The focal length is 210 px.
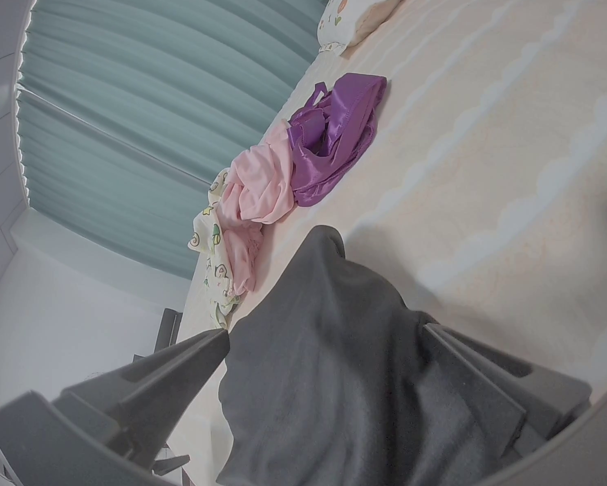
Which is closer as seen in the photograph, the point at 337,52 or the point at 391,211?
the point at 391,211

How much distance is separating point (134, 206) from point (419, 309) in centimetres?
242.4

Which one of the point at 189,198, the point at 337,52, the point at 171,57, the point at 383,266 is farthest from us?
the point at 189,198

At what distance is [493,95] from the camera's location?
0.094 m

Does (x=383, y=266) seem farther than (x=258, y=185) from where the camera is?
No

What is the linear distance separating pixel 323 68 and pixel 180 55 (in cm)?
111.9

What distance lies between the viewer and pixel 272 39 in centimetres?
94.6

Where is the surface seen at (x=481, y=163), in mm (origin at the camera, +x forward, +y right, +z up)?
(98, 109, 47)

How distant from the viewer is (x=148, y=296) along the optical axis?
225.9cm

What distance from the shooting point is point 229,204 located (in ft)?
1.068

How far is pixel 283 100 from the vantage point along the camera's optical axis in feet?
4.087

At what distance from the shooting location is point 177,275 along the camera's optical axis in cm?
260.8

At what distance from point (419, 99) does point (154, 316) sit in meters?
3.069

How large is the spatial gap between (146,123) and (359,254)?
1841 millimetres

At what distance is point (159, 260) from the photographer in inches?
94.02

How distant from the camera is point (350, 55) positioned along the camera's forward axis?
0.370 metres

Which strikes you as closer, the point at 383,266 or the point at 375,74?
the point at 383,266

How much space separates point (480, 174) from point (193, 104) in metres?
1.664

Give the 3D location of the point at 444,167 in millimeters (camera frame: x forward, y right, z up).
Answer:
(122, 97, 51)

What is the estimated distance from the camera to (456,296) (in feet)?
0.309

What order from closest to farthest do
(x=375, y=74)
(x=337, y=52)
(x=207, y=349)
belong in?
(x=207, y=349), (x=375, y=74), (x=337, y=52)

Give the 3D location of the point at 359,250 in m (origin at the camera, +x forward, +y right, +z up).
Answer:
(0.170, 0.045, -0.006)

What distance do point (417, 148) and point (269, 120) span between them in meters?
1.467
